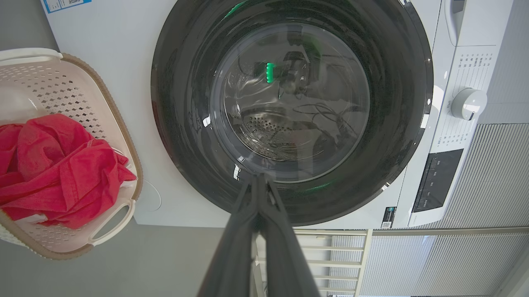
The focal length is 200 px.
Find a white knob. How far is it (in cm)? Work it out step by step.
Pixel: (469, 103)
Endpoints: (454, 99), (484, 108)
Apparent span = sqrt((484 - 454)^2 + (108 - 99)^2) = 31 px
Real span: about 5.0 cm
Depth = focal length * real span / apparent span = 200 * 5.0 / 31 = 32.3 cm
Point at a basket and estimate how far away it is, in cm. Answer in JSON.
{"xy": [48, 73], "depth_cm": 29.6}
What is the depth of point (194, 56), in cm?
31.6
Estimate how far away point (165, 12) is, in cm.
31.2
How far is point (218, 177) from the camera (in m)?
0.406
